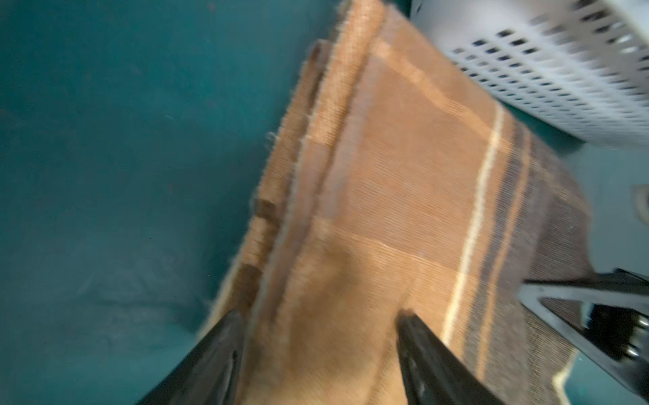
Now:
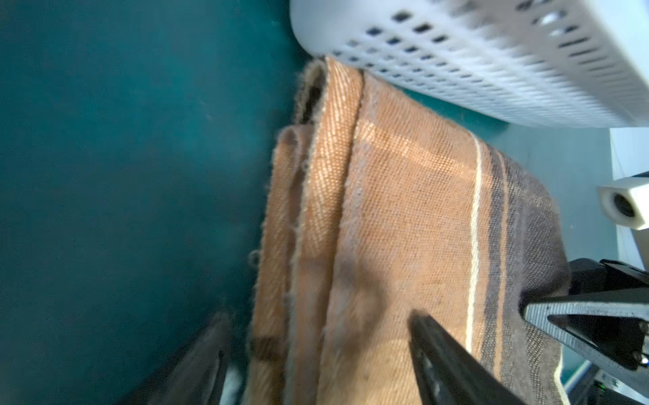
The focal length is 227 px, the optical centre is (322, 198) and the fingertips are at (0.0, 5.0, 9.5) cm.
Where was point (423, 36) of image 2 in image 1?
[516, 48]
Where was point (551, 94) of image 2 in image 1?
[626, 107]
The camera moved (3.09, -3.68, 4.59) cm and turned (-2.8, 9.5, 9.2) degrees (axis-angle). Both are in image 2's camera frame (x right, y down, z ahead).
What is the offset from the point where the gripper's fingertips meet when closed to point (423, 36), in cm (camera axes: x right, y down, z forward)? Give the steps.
Same point in image 1: (516, 48)
Lens distortion: small, but non-square pixels can throw off triangulation
Depth ≈ 8.8 cm
Right of the camera ≈ 3.9 cm
Down from the camera ≈ -5.8 cm
From the fingertips = (right, down, depth) − fingertips = (3.9, -5.8, 8.8) − (0.0, 5.0, 9.5) = (3.9, -10.8, -0.7) cm
Between the fingers? no
